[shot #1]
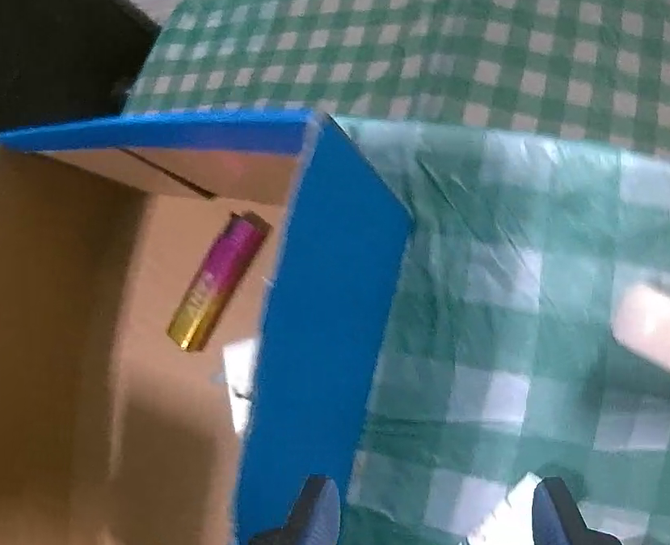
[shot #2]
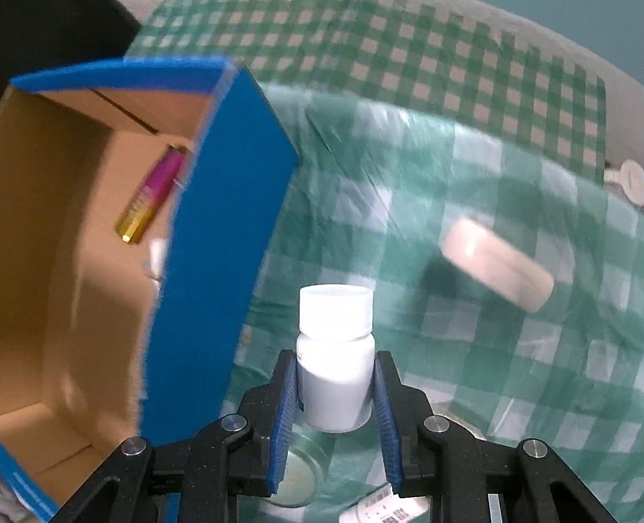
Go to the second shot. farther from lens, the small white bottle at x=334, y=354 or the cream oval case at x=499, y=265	The cream oval case.
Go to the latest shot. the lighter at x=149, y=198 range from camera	0.218 m.
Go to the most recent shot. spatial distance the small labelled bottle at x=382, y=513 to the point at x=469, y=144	0.248 m.
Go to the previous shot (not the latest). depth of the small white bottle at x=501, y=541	0.174 m.
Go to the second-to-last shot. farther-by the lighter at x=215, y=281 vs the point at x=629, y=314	0.099 m.
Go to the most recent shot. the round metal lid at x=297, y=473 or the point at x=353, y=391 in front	The point at x=353, y=391.
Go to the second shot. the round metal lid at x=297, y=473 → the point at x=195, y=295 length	0.100 m.
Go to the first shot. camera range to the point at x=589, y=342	0.200 m.
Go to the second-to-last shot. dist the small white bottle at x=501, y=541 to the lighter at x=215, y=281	0.194 m.
